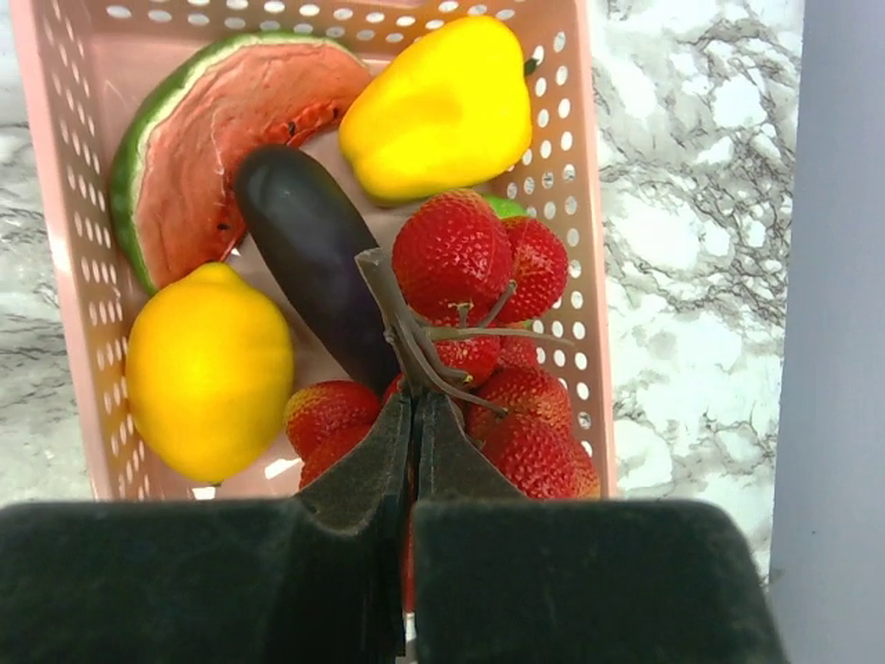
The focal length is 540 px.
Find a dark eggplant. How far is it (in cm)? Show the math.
Pixel: (309, 231)
Endpoints: (285, 293), (373, 237)
Size in pixels = sqrt((373 - 285)**2 + (293 - 237)**2) = 104 px
Real size ~ 4.5 cm
Depth = focal length * real size / size in pixels = 540 * 4.5 / 104 = 23.4 cm
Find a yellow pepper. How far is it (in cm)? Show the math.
Pixel: (440, 123)
Endpoints: (350, 164), (522, 73)
Size in pixels = sqrt((522 - 350)**2 + (164 - 73)**2) = 195 px
Real size ~ 8.5 cm
Depth = focal length * real size / size in pixels = 540 * 8.5 / 195 = 23.5 cm
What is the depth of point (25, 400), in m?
0.23
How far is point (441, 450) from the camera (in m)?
0.10
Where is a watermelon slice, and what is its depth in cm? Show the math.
Pixel: (250, 90)
Endpoints: (124, 252), (303, 37)
Size in pixels = sqrt((303 - 124)**2 + (252 - 37)**2) = 280 px
Real size ~ 12.0 cm
Depth = focal length * real size / size in pixels = 540 * 12.0 / 280 = 23.1 cm
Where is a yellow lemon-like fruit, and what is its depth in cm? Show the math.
Pixel: (210, 360)
Endpoints: (151, 446), (268, 299)
Size in pixels = sqrt((268 - 151)**2 + (446 - 299)**2) = 188 px
Real size ~ 7.2 cm
Depth = focal length * real size / size in pixels = 540 * 7.2 / 188 = 20.7 cm
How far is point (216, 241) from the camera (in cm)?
24.0
